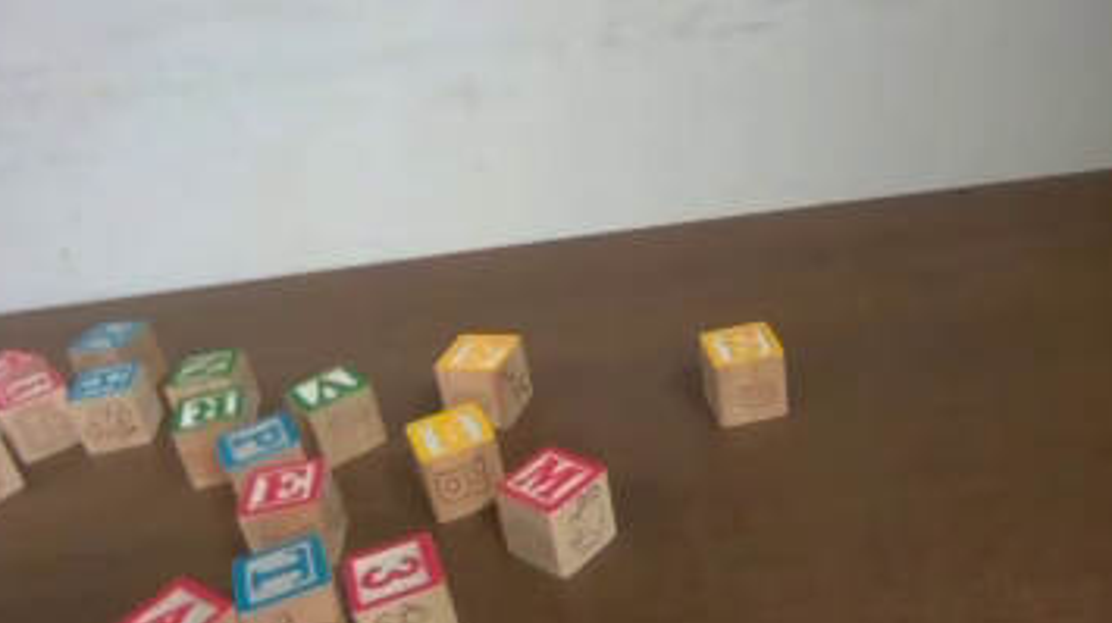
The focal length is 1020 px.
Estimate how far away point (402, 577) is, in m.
0.33
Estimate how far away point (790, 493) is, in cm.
39.3
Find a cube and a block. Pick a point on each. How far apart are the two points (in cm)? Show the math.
Cube: pixel (292, 612), depth ≈ 32.8 cm
Block: pixel (396, 590), depth ≈ 32.6 cm
Difference in the image plane ≈ 3.5 cm
Depth difference = 32.8 - 32.6 = 0.2 cm
Total distance = sqrt(difference in the image plane^2 + depth difference^2) = sqrt(3.5^2 + 0.2^2) = 3.5 cm
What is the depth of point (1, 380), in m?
0.49
